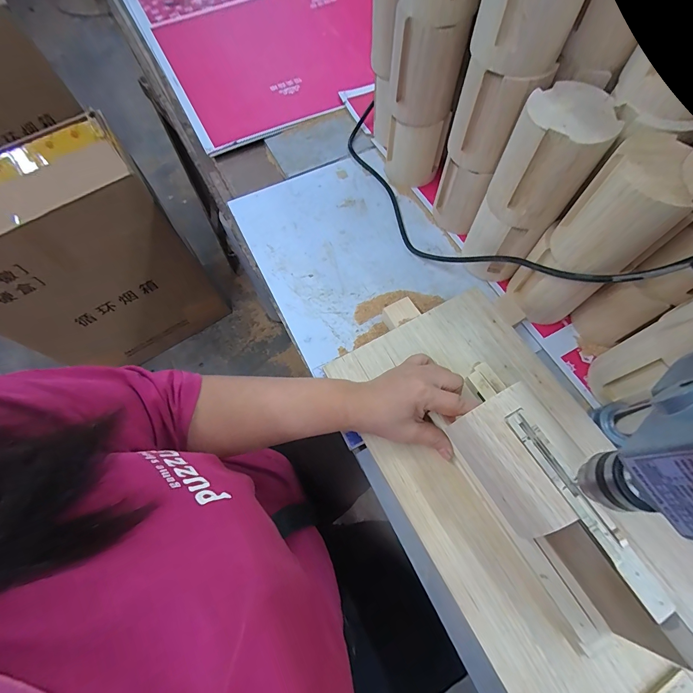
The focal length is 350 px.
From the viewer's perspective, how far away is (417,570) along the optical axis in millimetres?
332

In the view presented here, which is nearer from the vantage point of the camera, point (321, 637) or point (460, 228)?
point (321, 637)

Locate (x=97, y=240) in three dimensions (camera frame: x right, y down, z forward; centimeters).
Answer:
(-55.0, -23.4, 77.7)

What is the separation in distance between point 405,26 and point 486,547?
20.51 inches

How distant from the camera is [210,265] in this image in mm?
1347

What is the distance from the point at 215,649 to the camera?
149 millimetres

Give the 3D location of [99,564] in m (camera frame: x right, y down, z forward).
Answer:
(-0.100, 0.088, 0.142)

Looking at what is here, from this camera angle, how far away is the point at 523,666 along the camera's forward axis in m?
0.281

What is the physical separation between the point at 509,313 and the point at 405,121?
27.7 cm

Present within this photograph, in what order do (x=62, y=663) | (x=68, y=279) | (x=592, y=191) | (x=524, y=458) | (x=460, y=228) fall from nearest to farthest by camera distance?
(x=62, y=663)
(x=524, y=458)
(x=592, y=191)
(x=460, y=228)
(x=68, y=279)

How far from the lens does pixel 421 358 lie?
36.8cm

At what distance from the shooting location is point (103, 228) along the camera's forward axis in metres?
0.767

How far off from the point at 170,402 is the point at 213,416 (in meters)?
0.035

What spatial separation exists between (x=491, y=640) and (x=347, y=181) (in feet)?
1.860

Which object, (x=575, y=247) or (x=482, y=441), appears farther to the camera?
(x=575, y=247)

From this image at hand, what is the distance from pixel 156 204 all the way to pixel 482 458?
88.4cm

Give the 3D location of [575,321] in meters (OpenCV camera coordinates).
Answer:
(0.281, -0.031, 0.433)

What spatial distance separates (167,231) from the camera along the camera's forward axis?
882 millimetres

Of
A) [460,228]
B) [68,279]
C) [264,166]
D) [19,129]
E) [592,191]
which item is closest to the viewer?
[592,191]

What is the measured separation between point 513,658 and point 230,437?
0.290 meters

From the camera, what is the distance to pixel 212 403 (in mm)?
295

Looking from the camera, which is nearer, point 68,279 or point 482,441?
point 482,441

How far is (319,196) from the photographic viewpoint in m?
0.525
